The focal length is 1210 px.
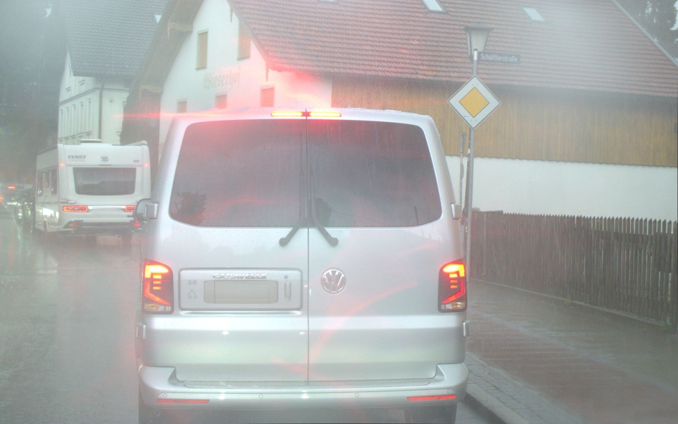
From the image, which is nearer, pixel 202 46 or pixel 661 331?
pixel 661 331

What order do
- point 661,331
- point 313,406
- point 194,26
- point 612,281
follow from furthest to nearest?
1. point 194,26
2. point 612,281
3. point 661,331
4. point 313,406

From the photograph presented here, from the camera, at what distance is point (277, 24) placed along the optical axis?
3616cm

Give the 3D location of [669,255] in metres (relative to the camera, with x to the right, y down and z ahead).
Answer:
(3.32, 0.47, 12.06)

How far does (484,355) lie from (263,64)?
3204cm

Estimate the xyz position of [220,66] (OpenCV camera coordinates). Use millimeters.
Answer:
(-3968, -4776, 41218)

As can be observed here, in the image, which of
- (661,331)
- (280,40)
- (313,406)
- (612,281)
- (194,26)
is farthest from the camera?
(194,26)

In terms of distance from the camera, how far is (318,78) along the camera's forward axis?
34.8m

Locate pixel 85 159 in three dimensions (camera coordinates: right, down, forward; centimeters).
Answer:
(-617, -118, 2965)

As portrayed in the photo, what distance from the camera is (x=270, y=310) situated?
6308mm

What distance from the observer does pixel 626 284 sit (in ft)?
42.6

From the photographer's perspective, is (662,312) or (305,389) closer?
(305,389)

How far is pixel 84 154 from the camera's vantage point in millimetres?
29688

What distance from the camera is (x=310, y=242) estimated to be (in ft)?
20.7

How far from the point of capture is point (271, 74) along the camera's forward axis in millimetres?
37290

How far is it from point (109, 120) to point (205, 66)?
1808 centimetres

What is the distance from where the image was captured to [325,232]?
20.8ft

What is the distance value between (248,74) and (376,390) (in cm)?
3315

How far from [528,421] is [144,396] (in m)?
1.98

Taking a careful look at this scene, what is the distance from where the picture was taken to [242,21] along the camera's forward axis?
1556 inches

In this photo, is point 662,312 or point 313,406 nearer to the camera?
point 313,406

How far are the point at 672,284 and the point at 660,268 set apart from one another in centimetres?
28

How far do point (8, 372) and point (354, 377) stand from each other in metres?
4.70
